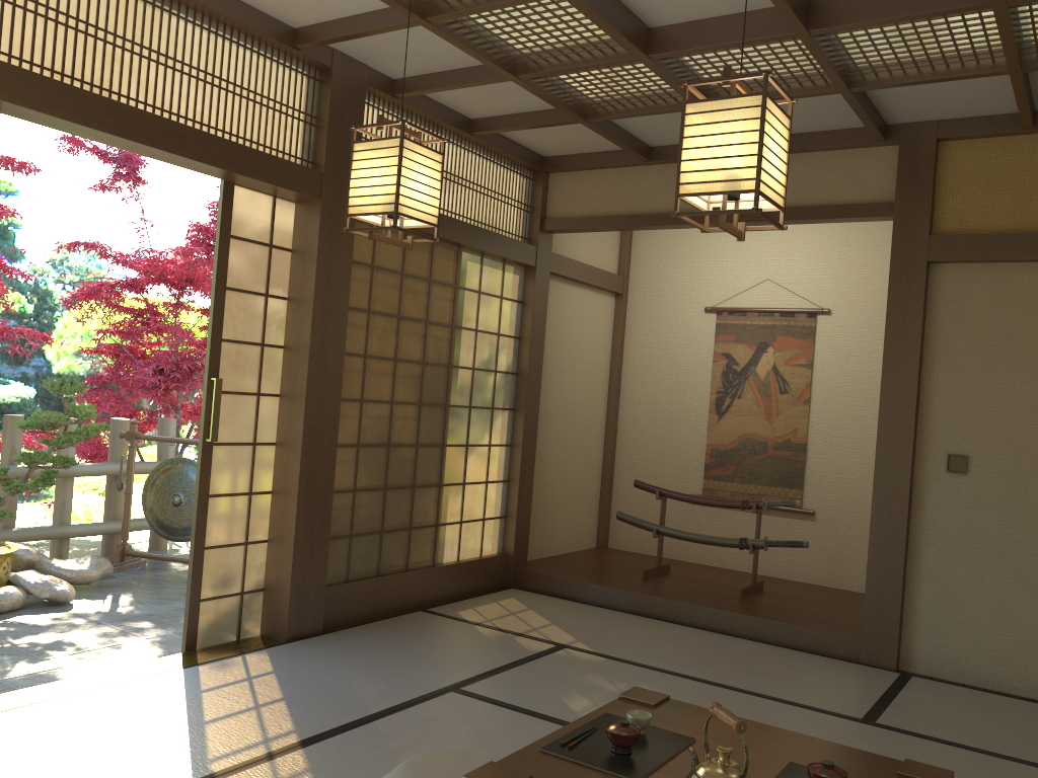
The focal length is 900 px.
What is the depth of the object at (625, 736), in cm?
251.4
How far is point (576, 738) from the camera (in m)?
2.594
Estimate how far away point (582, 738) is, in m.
2.583
